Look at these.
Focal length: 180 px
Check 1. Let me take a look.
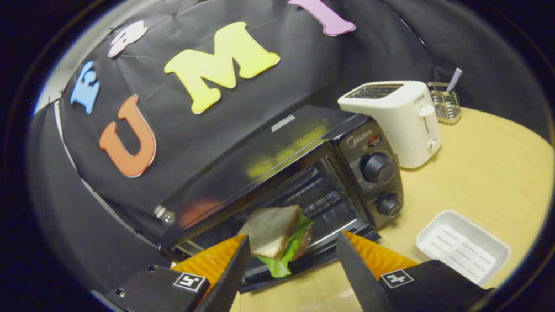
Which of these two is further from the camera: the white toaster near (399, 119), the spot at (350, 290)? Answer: The white toaster near (399, 119)
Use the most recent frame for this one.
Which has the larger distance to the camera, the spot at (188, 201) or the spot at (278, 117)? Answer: The spot at (278, 117)
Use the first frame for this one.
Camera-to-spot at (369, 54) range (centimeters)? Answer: 48.5 cm
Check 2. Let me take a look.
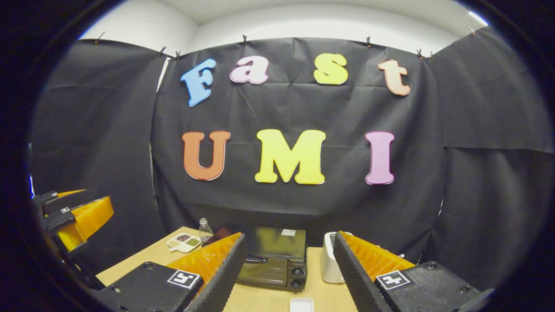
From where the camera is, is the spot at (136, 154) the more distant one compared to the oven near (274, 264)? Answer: Yes
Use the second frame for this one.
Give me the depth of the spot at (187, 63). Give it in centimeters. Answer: 92.2 cm
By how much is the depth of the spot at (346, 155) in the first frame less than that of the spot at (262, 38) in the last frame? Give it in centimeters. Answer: 79.1 cm
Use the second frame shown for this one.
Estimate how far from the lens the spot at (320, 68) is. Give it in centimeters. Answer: 84.8 cm
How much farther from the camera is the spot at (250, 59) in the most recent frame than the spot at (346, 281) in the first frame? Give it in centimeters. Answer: 74.3 cm
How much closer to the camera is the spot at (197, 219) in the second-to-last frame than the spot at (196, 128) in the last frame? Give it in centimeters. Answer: 75.5 cm
